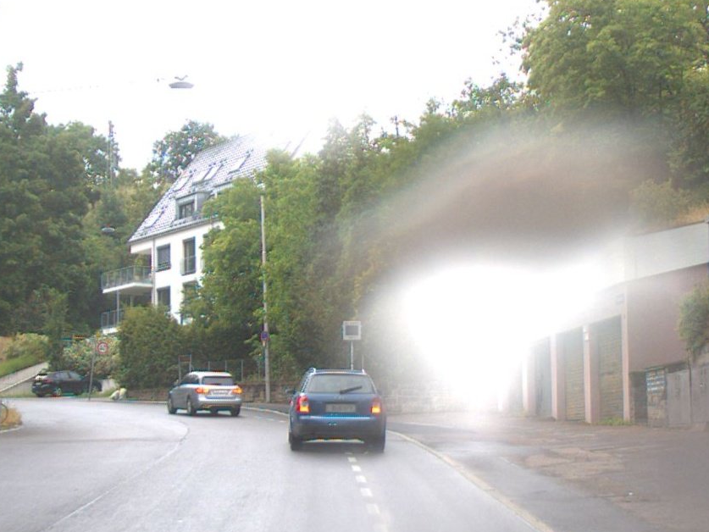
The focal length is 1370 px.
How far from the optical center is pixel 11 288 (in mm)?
43632

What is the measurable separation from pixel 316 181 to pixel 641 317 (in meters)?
27.4

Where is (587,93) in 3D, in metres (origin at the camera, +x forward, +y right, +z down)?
(37.77, 6.38, -4.49)

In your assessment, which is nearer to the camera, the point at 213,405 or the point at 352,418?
the point at 352,418

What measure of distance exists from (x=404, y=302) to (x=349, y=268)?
2642 millimetres

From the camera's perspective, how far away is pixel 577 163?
39956 mm

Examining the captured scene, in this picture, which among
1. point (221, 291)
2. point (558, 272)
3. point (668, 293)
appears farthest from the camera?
point (221, 291)

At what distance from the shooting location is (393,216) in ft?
180

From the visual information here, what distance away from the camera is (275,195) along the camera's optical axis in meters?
69.2

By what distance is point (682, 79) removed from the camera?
42.7 meters

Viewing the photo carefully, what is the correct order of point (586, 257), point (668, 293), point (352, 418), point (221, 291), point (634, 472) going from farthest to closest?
point (221, 291) → point (586, 257) → point (668, 293) → point (352, 418) → point (634, 472)

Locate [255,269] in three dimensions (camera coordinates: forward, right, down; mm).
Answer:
(66248, -4783, 196)

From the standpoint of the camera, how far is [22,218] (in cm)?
4398

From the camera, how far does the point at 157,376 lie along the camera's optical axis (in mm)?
69320

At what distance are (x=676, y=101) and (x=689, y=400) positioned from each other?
1373cm

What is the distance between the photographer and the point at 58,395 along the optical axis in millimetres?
78685

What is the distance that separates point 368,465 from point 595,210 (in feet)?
95.2

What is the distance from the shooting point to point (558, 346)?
37777mm

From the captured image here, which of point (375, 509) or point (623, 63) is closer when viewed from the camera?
point (375, 509)

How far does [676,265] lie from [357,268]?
19.6m

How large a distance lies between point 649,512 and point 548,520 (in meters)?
1.15

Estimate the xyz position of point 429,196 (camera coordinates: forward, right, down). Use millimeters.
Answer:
(68176, 3753, -3255)

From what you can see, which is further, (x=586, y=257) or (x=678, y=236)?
(x=586, y=257)
